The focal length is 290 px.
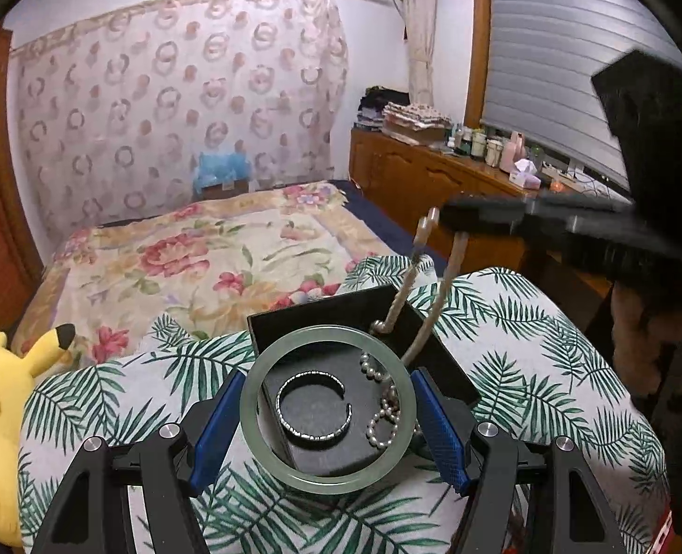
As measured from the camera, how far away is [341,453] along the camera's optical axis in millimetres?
176

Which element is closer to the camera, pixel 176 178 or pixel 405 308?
pixel 405 308

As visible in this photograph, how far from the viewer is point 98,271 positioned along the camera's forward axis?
75.6 centimetres

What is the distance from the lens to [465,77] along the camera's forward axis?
1.440 meters

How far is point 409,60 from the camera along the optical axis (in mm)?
1600

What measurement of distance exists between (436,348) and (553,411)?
0.164 metres

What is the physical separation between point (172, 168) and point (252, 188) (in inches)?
23.12

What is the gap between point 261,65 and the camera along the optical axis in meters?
1.449

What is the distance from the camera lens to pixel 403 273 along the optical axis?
2.277 feet

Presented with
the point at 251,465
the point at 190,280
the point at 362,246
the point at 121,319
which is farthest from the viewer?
the point at 362,246

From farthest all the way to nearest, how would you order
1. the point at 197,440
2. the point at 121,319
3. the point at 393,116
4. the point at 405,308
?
the point at 393,116
the point at 121,319
the point at 405,308
the point at 197,440

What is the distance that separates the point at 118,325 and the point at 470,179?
1517mm

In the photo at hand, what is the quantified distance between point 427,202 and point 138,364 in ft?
5.215

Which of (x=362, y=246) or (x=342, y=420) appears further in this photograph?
(x=362, y=246)

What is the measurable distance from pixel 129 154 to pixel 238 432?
1.921 m

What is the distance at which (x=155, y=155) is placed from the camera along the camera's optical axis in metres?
1.440

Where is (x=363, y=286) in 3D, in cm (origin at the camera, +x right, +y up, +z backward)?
(5.3, -2.1, -66.5)

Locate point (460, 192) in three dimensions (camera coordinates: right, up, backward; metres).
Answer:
(0.607, 0.437, -1.337)

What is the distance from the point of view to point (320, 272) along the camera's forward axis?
82.1 cm

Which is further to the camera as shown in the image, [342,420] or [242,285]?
[242,285]

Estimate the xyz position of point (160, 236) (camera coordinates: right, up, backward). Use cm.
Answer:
(-70.8, 17.5, -97.0)

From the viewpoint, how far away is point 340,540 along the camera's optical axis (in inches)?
4.98

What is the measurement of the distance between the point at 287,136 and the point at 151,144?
3.025ft
